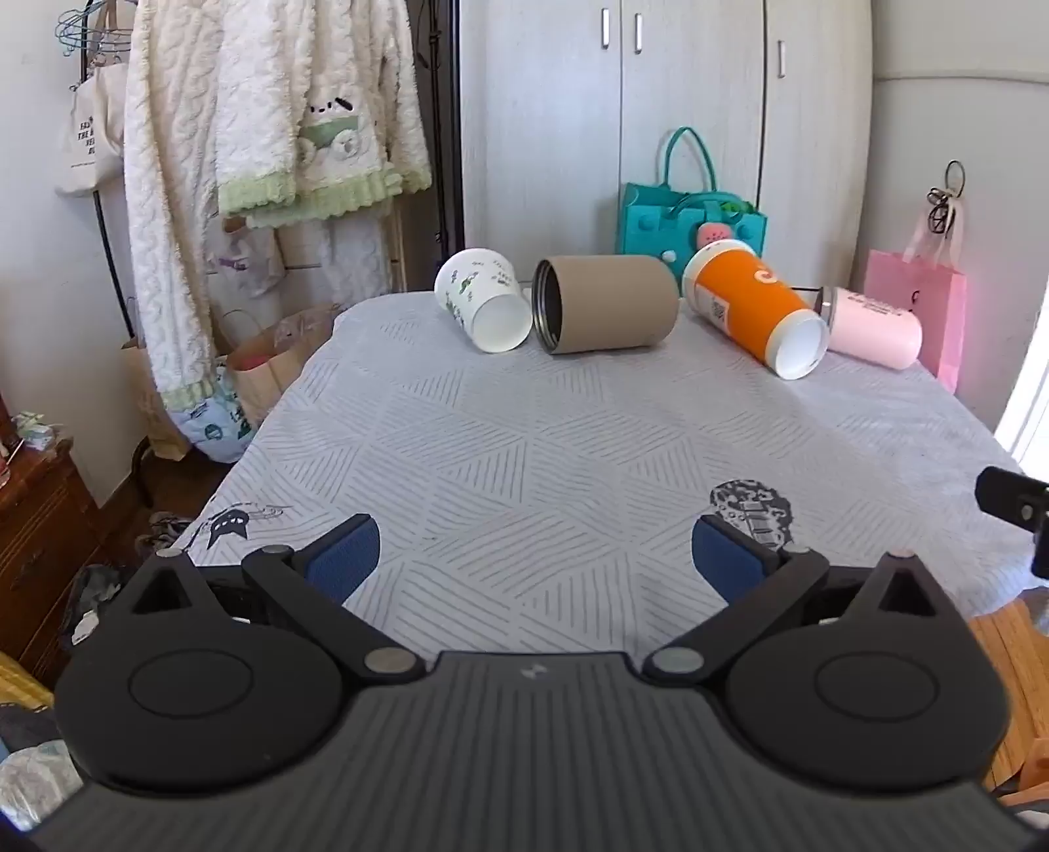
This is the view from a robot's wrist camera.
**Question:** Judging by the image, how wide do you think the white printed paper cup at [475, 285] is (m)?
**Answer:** I'd put it at 0.060 m.

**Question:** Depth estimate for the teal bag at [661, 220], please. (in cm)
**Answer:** Roughly 83.5 cm from the viewpoint.

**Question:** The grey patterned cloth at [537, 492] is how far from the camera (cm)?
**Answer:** Approximately 24.8 cm.

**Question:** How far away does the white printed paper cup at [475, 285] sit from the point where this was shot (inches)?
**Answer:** Close to 14.6 in.

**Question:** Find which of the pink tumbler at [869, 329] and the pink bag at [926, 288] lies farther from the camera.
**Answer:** The pink bag, it's more distant.

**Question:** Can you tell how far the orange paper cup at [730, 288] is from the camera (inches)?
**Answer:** The orange paper cup at [730, 288] sits about 15.1 in away.

